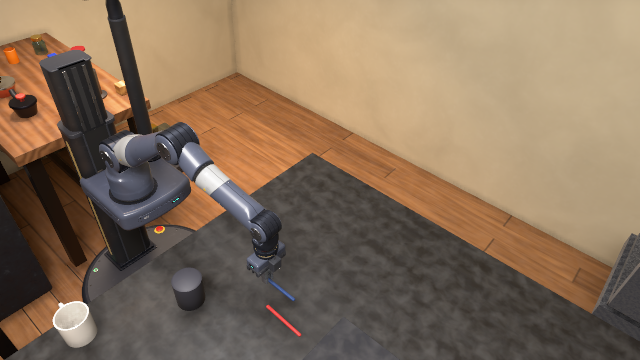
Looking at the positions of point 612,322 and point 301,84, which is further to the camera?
point 301,84

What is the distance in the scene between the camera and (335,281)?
1.428 m

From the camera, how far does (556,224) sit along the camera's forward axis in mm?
2570

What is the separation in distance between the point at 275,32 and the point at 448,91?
55.00 inches

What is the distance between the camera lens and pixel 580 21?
6.577 ft

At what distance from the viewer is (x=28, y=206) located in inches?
102.70

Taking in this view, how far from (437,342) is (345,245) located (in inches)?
16.69

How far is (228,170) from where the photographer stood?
2.925 m

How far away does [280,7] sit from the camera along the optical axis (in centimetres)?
316.9

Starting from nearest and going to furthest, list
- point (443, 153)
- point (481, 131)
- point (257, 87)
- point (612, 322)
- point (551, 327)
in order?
point (551, 327) < point (612, 322) < point (481, 131) < point (443, 153) < point (257, 87)

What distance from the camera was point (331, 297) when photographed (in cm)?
138.4

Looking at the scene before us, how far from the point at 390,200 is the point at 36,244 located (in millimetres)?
1910

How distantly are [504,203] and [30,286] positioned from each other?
253.9 centimetres

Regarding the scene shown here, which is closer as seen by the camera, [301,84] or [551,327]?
[551,327]

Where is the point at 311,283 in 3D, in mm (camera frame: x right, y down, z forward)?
(-26, 322, 1419)

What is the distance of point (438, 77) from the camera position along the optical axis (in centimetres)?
261.2

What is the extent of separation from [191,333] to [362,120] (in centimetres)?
218.1

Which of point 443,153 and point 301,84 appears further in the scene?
point 301,84

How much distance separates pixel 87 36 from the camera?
2.770 m

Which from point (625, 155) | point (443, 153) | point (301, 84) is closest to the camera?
point (625, 155)

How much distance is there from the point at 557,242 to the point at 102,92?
2524 mm

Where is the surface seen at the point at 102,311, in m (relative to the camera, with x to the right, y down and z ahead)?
(-0.625, 0.378, 1.312)

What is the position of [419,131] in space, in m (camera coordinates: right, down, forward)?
(0.630, -0.307, 2.893)
